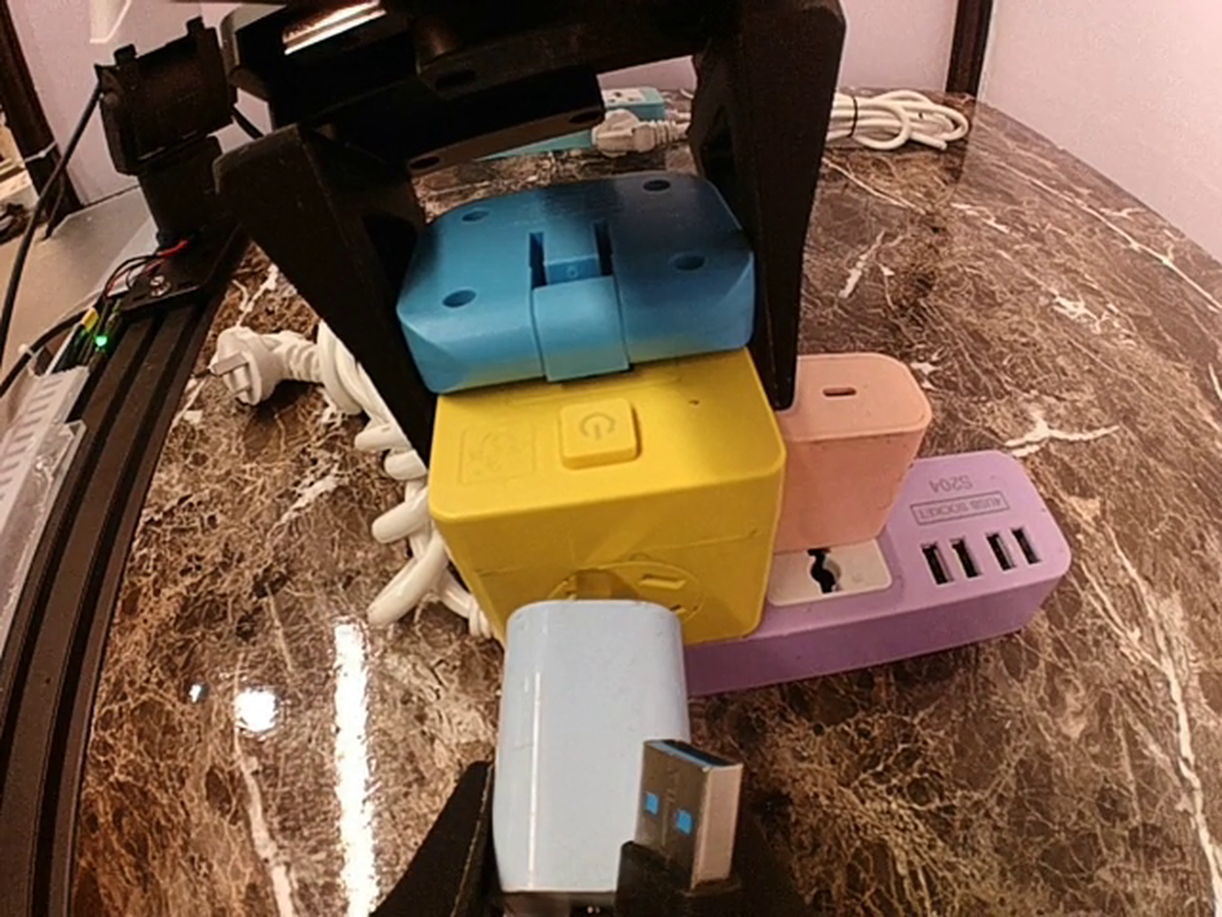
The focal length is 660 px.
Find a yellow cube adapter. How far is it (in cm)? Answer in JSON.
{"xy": [631, 486], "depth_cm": 10.1}
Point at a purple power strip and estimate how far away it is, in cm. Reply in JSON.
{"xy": [974, 545], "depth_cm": 15.6}
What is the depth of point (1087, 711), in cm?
14.7
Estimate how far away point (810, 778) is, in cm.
14.8
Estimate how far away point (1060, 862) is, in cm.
12.0
